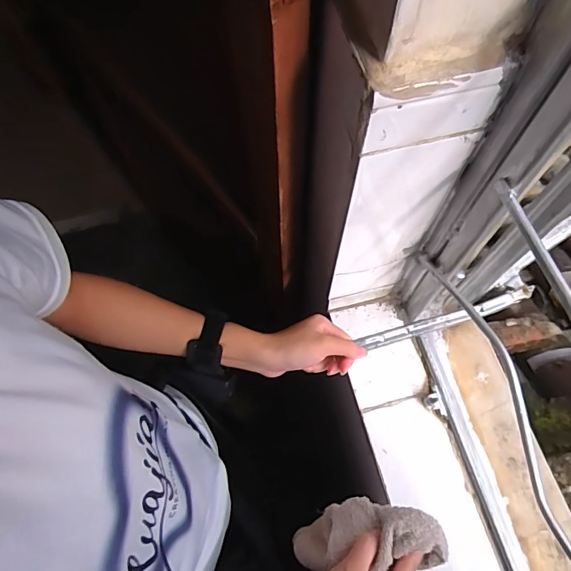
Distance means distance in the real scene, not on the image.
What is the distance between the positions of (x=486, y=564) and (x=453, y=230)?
1.235 ft

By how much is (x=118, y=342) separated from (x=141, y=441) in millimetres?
159

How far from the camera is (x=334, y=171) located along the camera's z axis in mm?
449

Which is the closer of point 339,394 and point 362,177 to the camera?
point 362,177

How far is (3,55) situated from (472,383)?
6.139 feet

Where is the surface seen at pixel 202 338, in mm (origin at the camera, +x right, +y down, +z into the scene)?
(-84, 53, 435)

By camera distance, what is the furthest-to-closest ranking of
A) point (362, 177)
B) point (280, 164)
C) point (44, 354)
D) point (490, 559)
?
1. point (490, 559)
2. point (280, 164)
3. point (362, 177)
4. point (44, 354)

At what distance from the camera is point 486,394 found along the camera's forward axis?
1.894ft

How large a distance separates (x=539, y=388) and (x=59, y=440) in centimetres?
155.3

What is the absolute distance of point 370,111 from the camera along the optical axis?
27.6cm

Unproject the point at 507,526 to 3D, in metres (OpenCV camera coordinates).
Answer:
(0.259, 0.281, 0.504)

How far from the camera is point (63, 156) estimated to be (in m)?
1.803

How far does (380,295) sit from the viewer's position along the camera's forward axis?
0.602m

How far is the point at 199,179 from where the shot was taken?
947 millimetres

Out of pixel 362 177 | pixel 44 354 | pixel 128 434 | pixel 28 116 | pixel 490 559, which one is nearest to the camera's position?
pixel 44 354

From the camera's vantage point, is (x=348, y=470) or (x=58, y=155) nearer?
(x=348, y=470)

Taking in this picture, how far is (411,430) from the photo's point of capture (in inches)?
21.40

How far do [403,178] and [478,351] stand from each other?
350 millimetres

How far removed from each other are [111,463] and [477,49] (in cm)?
34.0

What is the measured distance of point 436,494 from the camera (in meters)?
0.513

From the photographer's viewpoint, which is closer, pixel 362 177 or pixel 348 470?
pixel 362 177

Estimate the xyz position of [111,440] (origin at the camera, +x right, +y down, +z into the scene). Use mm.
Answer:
(-107, 95, 265)

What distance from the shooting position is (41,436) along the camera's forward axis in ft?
0.740
